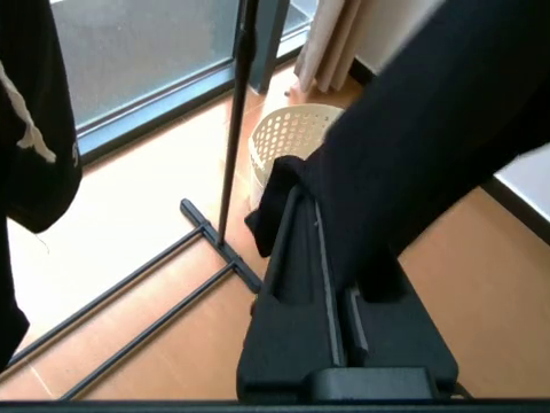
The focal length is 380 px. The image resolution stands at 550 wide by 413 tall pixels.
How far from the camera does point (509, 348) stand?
4.117 ft

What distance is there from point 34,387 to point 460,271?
1417mm

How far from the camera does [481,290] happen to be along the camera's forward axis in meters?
1.353

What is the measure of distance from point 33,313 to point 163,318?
0.369 meters

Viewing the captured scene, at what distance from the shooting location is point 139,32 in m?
1.212

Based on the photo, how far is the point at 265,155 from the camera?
1.328 metres

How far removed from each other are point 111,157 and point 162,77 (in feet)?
1.173

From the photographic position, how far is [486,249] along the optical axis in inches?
57.09

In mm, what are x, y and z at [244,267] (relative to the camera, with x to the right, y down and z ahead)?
(-97, 200, 1224)

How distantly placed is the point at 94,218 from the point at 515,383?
1.518 meters

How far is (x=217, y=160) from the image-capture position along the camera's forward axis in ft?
4.853

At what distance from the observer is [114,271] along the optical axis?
1.205m

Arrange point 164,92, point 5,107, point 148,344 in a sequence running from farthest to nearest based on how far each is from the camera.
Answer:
1. point 164,92
2. point 148,344
3. point 5,107

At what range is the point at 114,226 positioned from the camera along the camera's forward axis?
1278mm

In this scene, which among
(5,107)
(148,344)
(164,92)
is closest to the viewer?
(5,107)

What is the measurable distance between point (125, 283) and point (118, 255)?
0.111 meters

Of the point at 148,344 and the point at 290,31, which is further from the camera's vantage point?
the point at 290,31

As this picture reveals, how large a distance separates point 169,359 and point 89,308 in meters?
0.279

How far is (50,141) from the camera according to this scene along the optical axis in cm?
48.9

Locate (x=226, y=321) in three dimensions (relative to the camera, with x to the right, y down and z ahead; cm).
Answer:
(-14.9, 35.7, 116.3)

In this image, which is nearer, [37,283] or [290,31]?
[37,283]

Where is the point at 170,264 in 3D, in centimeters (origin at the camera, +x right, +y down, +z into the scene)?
(-33.9, 18.9, 123.4)

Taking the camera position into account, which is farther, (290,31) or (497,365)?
(290,31)
